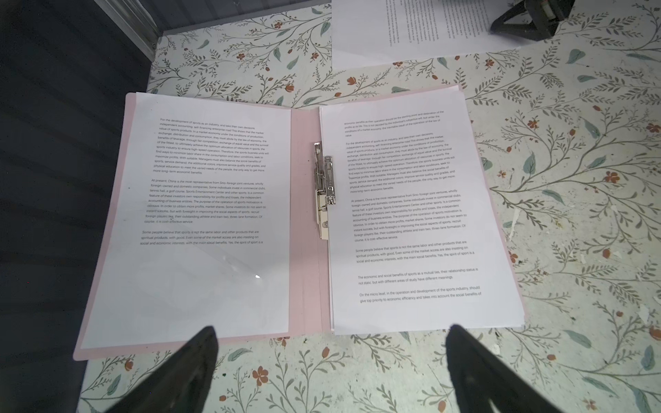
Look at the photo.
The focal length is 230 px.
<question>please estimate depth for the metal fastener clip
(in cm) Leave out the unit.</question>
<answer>32</answer>
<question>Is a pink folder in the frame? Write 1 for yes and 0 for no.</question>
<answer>1</answer>
